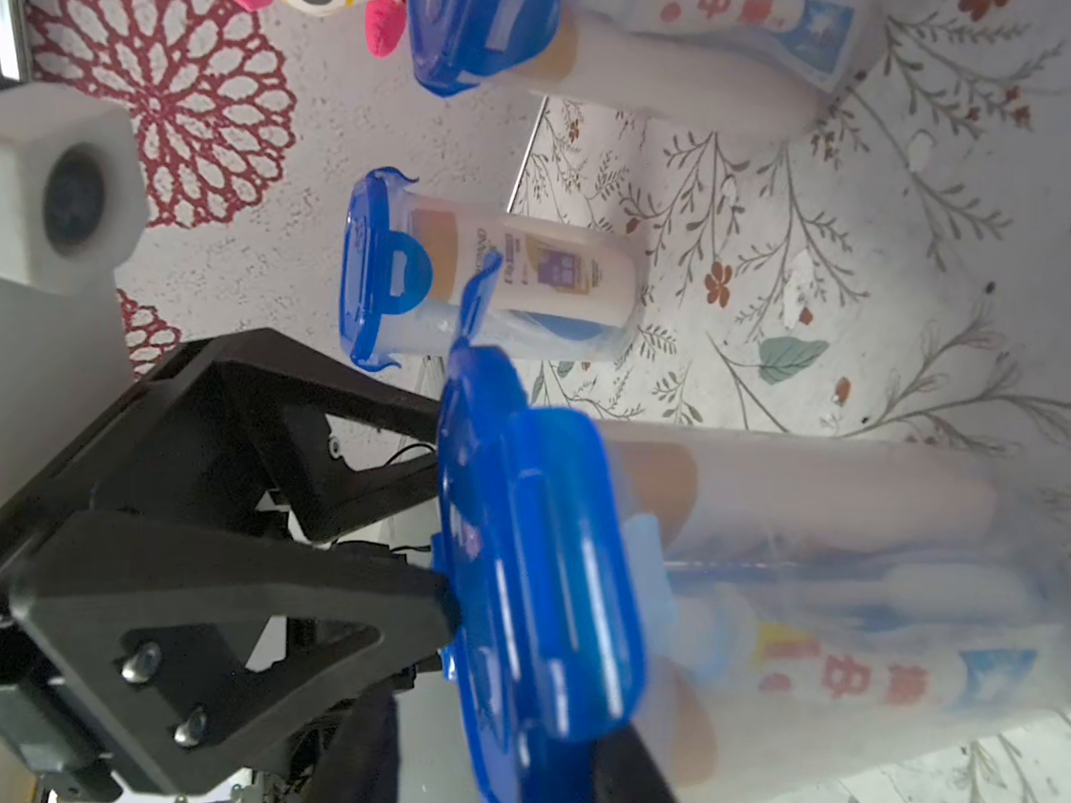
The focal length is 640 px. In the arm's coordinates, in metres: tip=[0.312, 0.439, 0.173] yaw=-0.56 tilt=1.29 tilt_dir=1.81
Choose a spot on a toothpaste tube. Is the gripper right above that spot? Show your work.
Toothpaste tube: at (899, 671)
Where the gripper would land: (895, 686)
Offset right in the image: about -0.003 m
Offset up in the image: about 0.001 m
Image right, in the arm's axes = (cos(yaw), sin(yaw)) = (cos(-0.56), sin(-0.56)) = (0.847, -0.531)
Image up, in the arm's axes = (-sin(yaw), cos(yaw)) = (0.531, 0.847)
Move = offset right * image right + offset up * image up = -0.003 * (0.847, -0.531) + 0.001 * (0.531, 0.847) = (-0.002, 0.002) m
Goal = tip + move = (0.312, 0.439) + (-0.002, 0.002) = (0.310, 0.441) m
Length of the move = sqrt((-0.002)^2 + 0.002^2) = 0.003 m
Lined up (within 0.02 m)? 0.003 < 0.02, so yes
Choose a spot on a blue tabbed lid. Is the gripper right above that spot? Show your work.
Blue tabbed lid: at (533, 594)
Where the gripper would land: (895, 686)
Offset right in the image: about 0.015 m (as if seen from straight overhead; perspective puts the point's pixel left of the landing spot)
Offset up in the image: about 0.018 m
Image right, in the arm's axes = (cos(yaw), sin(yaw)) = (cos(-0.56), sin(-0.56)) = (0.847, -0.531)
Image up, in the arm's axes = (-sin(yaw), cos(yaw)) = (0.531, 0.847)
Move = offset right * image right + offset up * image up = 0.015 * (0.847, -0.531) + 0.018 * (0.531, 0.847) = (0.022, 0.007) m
Goal = tip + move = (0.312, 0.439) + (0.022, 0.007) = (0.334, 0.446) m
Length of the move = sqrt(0.022^2 + 0.007^2) = 0.023 m
Lined up (within 0.02 m)? 0.023 >= 0.02, so no
